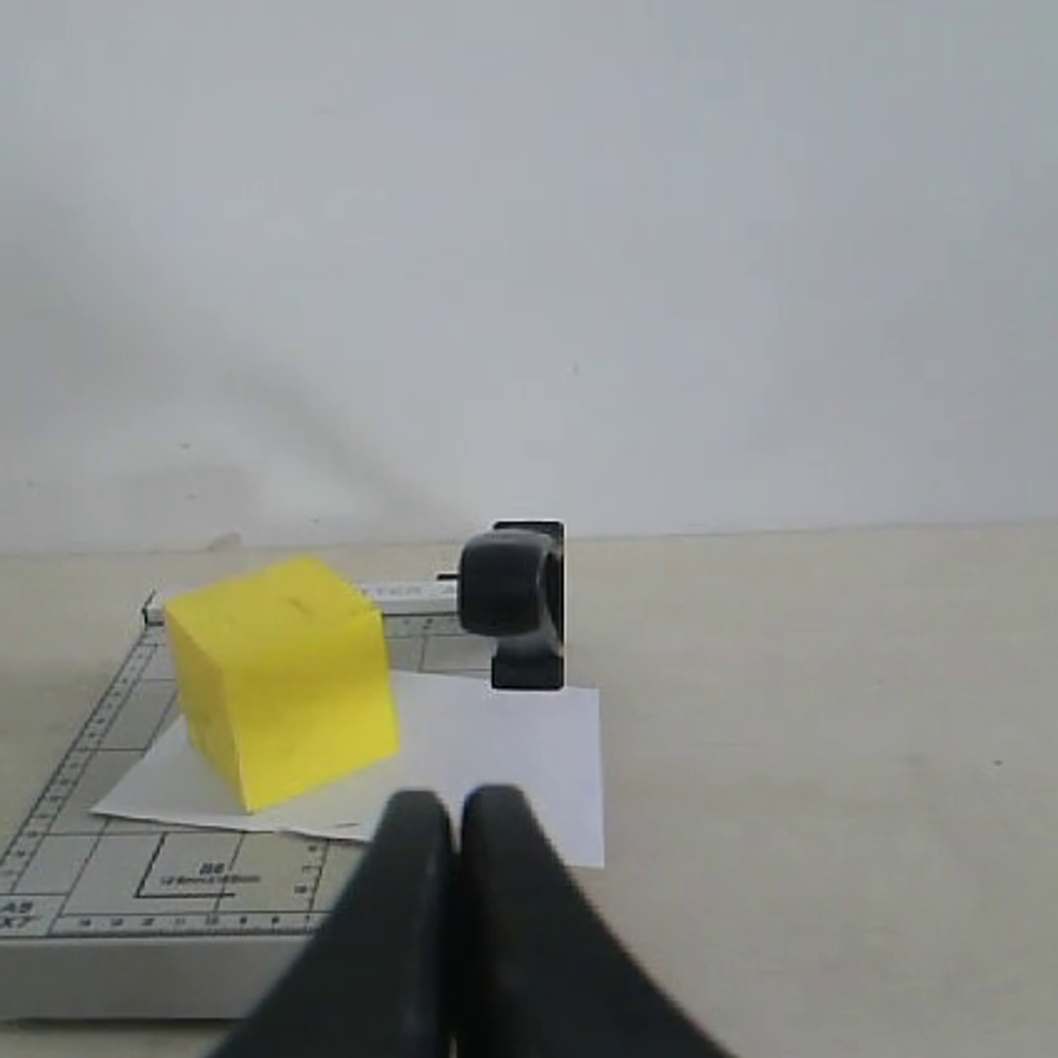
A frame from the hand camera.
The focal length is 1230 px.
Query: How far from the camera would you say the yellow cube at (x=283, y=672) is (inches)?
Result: I'd estimate 16.6 in.
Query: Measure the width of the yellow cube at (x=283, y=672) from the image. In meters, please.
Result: I'd put it at 0.081 m.
